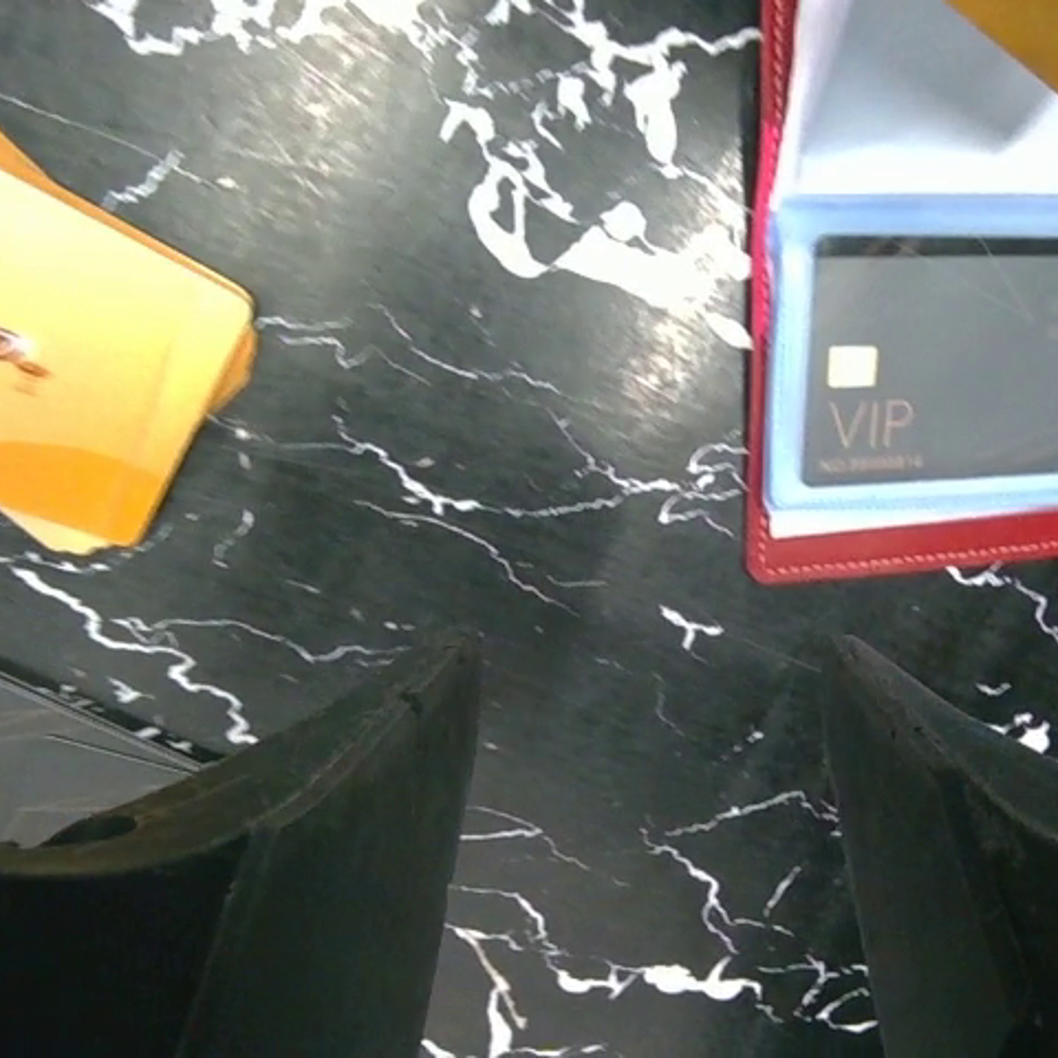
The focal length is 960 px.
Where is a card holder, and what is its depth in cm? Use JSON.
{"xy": [940, 177], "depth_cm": 20.4}
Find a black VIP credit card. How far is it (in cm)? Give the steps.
Location: (984, 336)
Endpoints: (983, 239), (983, 477)
Apparent size = 477 − 239 = 238 px
Actual size ≈ 5.3 cm
Depth = focal length × actual size ÷ apparent size = 960 × 5.3 ÷ 238 = 21.4 cm
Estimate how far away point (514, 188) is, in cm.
19.1
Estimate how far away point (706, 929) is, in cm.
25.3
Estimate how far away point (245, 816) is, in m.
0.076
